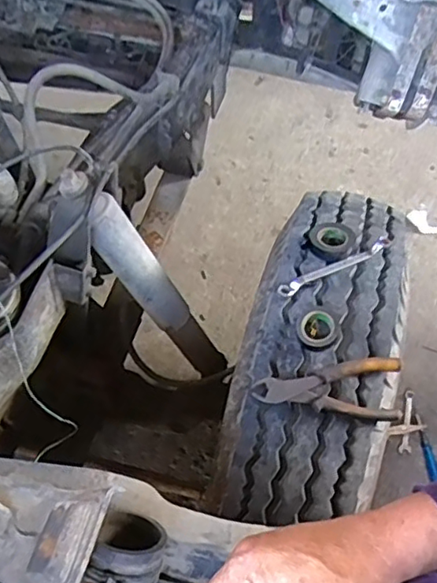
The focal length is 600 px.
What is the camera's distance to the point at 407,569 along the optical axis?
1.094 feet

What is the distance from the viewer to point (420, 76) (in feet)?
2.883

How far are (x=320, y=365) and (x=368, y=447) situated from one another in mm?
108

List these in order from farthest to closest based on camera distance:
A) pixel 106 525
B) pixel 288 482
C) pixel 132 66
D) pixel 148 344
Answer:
pixel 148 344
pixel 132 66
pixel 288 482
pixel 106 525

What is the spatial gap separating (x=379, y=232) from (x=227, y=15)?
0.700m

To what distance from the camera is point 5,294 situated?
0.717m

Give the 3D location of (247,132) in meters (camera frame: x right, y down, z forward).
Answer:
(0.085, -0.434, 1.738)

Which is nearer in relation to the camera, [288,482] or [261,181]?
[288,482]

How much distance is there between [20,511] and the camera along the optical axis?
0.465 metres

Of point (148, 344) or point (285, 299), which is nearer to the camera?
point (285, 299)

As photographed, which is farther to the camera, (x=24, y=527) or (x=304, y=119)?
(x=304, y=119)

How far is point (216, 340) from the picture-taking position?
148.1cm

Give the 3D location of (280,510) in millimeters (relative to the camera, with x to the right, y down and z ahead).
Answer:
(72, 255, 664)

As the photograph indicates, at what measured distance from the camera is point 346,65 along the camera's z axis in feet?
4.423

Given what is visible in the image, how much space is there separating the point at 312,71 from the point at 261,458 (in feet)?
3.281

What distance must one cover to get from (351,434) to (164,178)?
0.803 meters

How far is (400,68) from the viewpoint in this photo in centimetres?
88.9

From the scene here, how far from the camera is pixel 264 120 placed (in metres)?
1.750

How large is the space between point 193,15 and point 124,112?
13.02 inches

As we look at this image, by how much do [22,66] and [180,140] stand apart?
0.347m

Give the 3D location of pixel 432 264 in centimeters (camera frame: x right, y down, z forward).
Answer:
(56.8, -6.8, 157.5)

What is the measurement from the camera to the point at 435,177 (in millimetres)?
1702

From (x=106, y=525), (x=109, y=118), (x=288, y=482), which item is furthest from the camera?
(x=109, y=118)
